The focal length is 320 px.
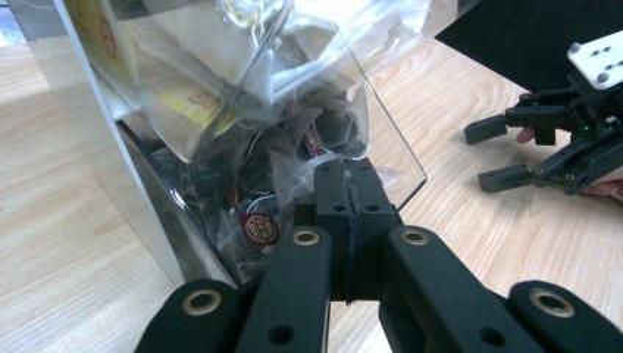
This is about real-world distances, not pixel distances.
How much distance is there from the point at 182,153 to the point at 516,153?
14.47 inches

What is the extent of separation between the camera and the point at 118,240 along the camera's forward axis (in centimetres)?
21.1

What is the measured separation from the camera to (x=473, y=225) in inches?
10.82

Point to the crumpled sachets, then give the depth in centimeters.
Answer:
(257,177), 16.4 centimeters

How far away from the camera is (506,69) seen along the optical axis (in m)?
1.11

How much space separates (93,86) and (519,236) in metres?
0.32

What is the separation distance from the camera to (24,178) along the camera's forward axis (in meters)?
0.23

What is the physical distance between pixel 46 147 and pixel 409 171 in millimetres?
271

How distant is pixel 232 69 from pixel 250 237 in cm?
8.5

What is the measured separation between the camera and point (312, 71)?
8.4 centimetres

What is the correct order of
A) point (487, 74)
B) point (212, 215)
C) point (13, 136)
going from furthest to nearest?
point (487, 74) → point (13, 136) → point (212, 215)

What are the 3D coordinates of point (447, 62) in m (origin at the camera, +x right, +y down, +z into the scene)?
(0.195, -0.164, 0.456)

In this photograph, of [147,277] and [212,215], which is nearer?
[212,215]

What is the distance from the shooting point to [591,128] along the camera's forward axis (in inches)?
10.40

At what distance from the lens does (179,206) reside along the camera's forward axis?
4.90 inches

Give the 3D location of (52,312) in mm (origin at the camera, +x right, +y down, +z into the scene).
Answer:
(-146, 77, 179)

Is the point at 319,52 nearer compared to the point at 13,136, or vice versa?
the point at 319,52

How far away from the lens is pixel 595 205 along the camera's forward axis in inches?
12.66
